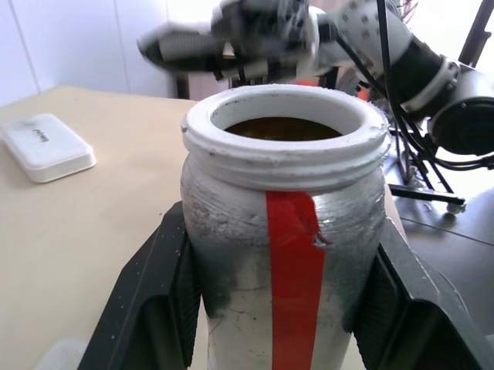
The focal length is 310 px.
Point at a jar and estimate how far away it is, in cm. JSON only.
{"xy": [285, 216], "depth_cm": 5.5}
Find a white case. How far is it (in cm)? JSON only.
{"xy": [49, 150], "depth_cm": 40.8}
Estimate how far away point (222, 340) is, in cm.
7.7
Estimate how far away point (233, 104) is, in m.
0.072
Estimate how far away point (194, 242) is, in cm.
6.7
